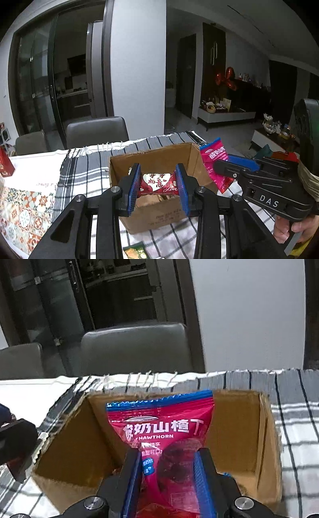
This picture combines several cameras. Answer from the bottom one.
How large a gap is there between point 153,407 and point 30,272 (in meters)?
1.927

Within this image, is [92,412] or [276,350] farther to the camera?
[276,350]

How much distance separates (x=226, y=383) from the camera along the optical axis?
1.883 ft

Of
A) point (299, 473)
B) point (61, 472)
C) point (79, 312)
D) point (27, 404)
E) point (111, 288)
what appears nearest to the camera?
point (61, 472)

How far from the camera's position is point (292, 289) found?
1094 millimetres

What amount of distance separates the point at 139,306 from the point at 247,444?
334.7 cm

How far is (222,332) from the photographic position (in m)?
1.344

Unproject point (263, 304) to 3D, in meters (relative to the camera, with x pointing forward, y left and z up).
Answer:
(1.187, -0.537, 0.438)

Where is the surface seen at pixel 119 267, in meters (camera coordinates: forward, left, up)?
(3.550, 0.623, 1.857)

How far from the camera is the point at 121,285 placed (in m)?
3.330

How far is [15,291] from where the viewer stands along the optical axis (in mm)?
1687

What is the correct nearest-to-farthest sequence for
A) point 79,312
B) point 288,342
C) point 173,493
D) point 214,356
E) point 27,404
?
point 173,493
point 27,404
point 288,342
point 214,356
point 79,312

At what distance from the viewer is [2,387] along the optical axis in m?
0.855

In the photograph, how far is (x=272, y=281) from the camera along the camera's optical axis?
3.631 feet

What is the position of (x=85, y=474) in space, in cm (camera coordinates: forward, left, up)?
(31.8, 10.0, -11.6)

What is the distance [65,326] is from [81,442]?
164.3 centimetres

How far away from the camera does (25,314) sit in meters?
1.785

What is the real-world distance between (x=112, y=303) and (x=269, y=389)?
335.2 centimetres

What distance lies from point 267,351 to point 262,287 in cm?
36.4

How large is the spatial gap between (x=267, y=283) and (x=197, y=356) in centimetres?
58.6

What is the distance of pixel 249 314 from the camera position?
1.244 meters

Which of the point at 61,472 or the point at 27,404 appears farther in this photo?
the point at 27,404

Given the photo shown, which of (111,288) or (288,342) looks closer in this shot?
(288,342)
